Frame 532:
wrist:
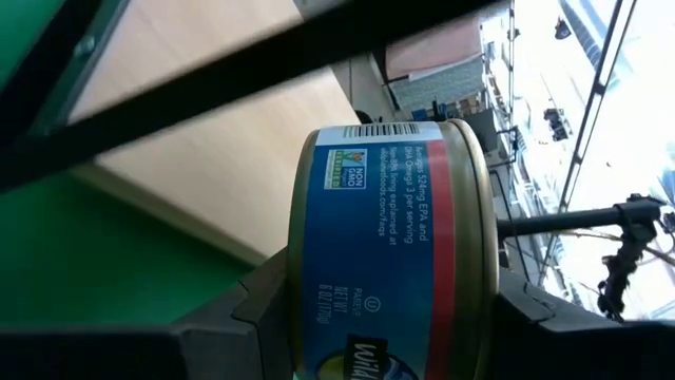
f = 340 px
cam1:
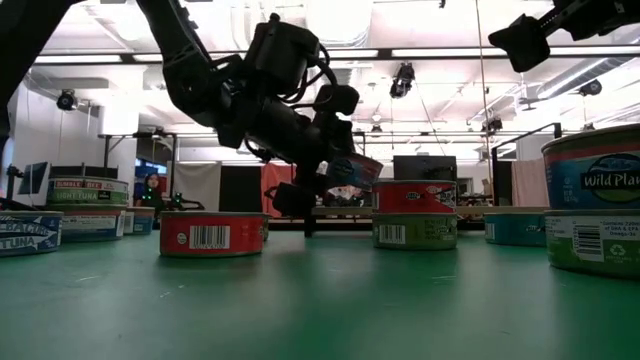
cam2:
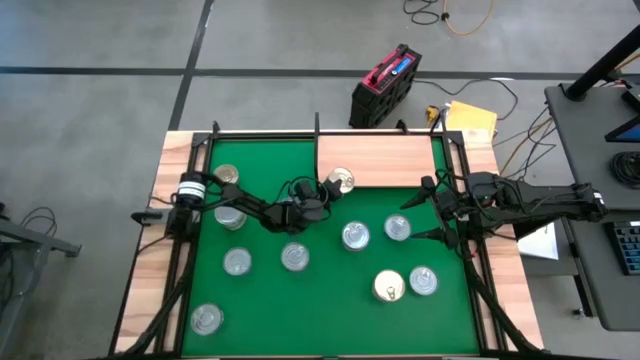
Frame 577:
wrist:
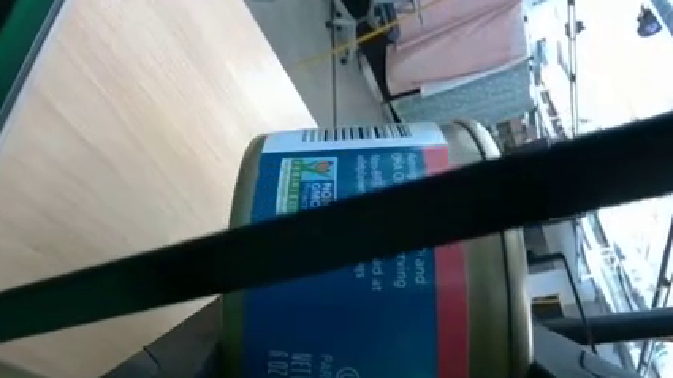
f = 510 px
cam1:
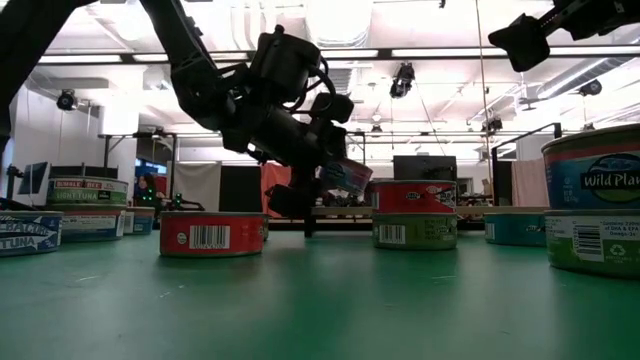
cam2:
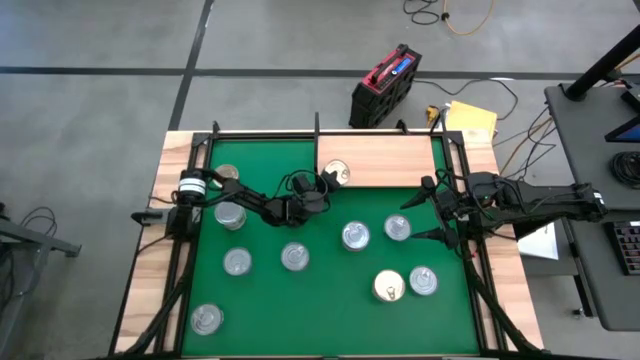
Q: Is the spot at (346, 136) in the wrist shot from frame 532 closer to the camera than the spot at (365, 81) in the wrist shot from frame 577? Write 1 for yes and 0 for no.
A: 1
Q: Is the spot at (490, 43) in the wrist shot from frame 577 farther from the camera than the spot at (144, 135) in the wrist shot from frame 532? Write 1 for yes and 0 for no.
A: 1
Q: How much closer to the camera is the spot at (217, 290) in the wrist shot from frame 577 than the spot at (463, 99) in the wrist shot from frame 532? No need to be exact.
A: 529 centimeters
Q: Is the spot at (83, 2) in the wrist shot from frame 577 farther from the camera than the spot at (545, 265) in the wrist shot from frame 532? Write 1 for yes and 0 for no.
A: 0
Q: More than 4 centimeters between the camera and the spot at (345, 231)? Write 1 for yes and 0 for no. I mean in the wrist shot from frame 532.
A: 1
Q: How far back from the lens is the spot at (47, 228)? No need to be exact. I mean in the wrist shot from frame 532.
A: 11 centimeters
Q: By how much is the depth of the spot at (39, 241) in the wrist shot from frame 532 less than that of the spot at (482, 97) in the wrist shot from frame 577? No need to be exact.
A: 536 centimeters
